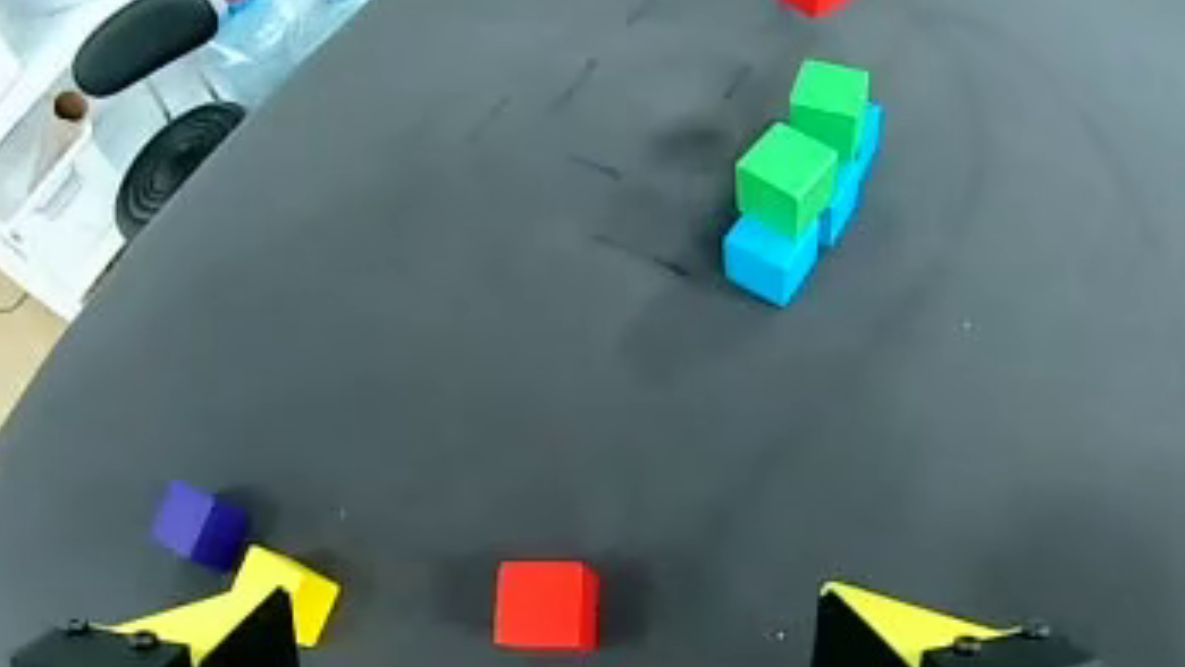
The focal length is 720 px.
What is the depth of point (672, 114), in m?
0.36
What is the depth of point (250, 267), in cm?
38.4
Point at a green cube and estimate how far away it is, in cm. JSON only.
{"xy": [784, 171], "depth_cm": 25.8}
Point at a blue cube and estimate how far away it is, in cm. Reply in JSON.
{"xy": [771, 263], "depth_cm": 27.7}
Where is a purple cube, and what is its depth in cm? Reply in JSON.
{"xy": [202, 529], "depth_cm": 27.6}
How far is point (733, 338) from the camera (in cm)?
29.5
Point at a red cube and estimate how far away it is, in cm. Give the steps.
Location: (543, 597)
Edge pixels: (498, 605), (597, 605)
Span in the image = 597 − 498 = 99 px
Actual span ≈ 3.4 cm
Distance = focal length × actual span / span in the image = 720 × 3.4 / 99 = 24.7 cm
